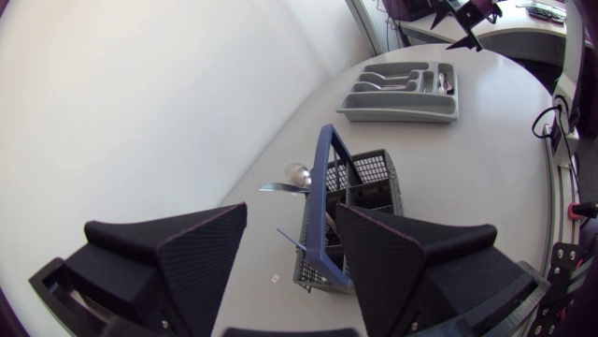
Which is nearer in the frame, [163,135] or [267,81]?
[163,135]

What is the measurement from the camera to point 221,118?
69.1cm

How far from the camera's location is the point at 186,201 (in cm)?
63.6

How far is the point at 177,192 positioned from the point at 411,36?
146.8 centimetres

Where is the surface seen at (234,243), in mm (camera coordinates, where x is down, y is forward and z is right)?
(43, 92, -26)

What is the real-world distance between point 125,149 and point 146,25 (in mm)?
390

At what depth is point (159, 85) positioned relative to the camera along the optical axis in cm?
53.7

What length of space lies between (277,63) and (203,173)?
513 mm

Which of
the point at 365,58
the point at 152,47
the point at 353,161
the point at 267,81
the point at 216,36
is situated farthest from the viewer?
the point at 365,58

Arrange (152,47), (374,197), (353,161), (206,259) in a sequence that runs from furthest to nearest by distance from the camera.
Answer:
(152,47), (353,161), (374,197), (206,259)

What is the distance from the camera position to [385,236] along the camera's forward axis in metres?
0.062

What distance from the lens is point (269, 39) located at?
2.512 feet

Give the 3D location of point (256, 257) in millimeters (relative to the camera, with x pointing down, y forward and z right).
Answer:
(255, 467, -82)

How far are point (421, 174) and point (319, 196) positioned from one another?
0.295 metres

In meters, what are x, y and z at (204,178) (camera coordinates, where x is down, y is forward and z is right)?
(0.086, 0.673, -0.291)

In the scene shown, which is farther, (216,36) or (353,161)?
(216,36)

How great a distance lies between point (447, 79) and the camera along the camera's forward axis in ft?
1.661

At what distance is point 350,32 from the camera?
109.9 centimetres

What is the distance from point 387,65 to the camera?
2.192 feet

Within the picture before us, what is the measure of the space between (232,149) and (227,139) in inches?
1.51

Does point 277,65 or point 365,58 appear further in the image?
point 365,58

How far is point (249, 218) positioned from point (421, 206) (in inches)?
17.49

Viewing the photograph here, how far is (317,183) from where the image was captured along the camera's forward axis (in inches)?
9.32
